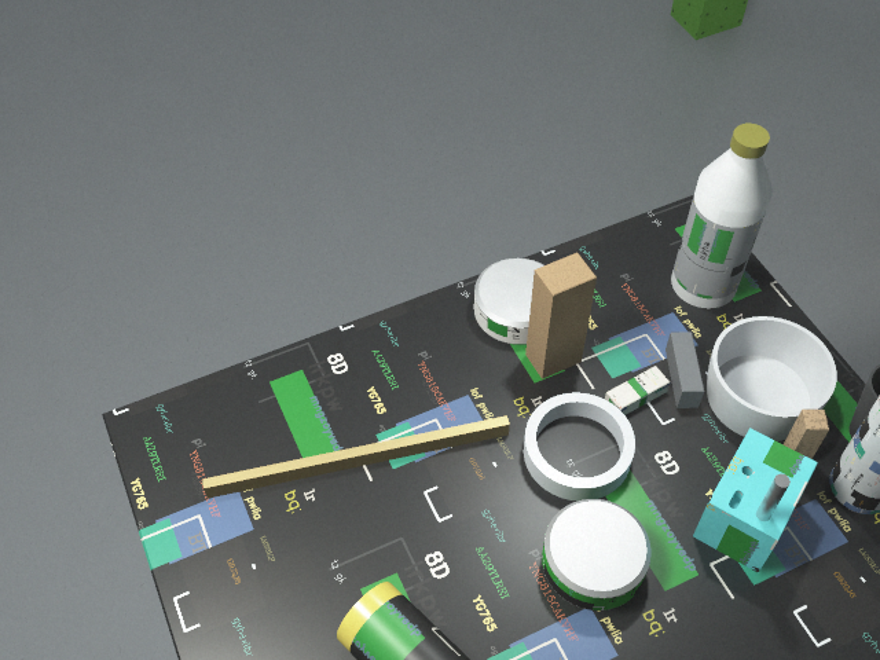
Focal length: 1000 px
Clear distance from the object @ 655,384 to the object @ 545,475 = 0.5 centimeters
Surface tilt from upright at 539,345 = 1°
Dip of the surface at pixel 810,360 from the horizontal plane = 84°
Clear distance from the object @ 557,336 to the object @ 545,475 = 3.4 centimeters
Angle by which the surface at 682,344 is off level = 0°
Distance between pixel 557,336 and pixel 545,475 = 12.4 centimeters
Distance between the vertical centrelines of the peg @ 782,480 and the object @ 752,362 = 15.6 centimeters
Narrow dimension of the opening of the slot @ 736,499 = 0.7 centimeters
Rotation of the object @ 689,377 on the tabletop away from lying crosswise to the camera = 89°
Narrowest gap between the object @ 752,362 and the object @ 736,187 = 5.2 centimeters
